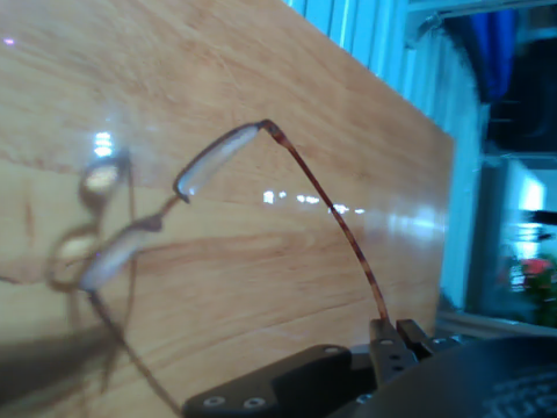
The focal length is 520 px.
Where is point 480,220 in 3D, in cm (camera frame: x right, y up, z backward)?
(81.2, -4.4, -207.2)

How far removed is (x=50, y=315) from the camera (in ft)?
0.893

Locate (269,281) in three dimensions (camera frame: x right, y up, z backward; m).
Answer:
(-0.007, -0.060, -0.434)

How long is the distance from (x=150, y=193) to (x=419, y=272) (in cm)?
52.5

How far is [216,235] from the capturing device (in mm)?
374

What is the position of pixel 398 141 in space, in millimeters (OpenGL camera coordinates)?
(149, 84, -643)

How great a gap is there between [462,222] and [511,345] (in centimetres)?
87.6

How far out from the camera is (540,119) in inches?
95.88

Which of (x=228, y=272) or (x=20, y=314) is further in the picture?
(x=228, y=272)

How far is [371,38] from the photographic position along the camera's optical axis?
562 mm

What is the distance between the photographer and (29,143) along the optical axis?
258 millimetres

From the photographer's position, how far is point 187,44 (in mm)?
339

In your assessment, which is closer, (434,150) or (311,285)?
(311,285)

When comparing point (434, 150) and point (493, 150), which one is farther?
point (493, 150)

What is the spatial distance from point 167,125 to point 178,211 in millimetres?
55

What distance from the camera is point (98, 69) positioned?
28.7 centimetres

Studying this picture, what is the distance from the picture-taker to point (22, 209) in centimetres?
25.7

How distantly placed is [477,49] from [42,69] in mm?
758

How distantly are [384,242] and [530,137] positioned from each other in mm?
2171

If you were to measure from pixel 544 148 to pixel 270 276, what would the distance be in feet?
8.193

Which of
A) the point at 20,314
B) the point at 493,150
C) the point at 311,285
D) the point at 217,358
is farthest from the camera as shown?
the point at 493,150

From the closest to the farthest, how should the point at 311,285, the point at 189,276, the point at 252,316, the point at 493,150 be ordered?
the point at 189,276
the point at 252,316
the point at 311,285
the point at 493,150

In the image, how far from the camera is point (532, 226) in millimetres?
2280
